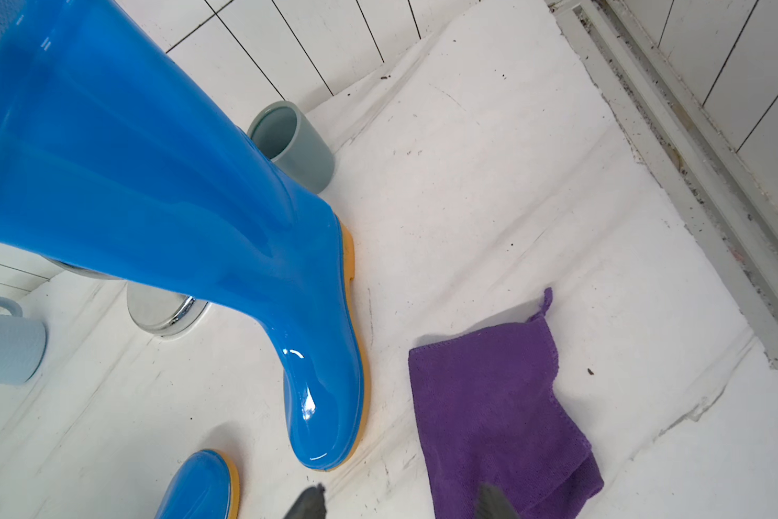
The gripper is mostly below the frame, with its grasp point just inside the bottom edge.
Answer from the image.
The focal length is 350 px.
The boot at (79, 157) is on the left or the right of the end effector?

left

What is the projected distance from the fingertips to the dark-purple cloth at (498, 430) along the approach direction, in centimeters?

12.8 centimeters

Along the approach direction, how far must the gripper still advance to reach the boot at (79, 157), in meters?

0.123 meters

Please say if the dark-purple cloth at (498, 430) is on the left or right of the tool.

right

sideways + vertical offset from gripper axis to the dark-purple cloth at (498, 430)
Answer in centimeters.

7.0 centimeters right; 10.0 centimeters down

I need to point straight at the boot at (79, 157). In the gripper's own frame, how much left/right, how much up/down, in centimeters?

16.1 centimeters left; 7.1 centimeters up

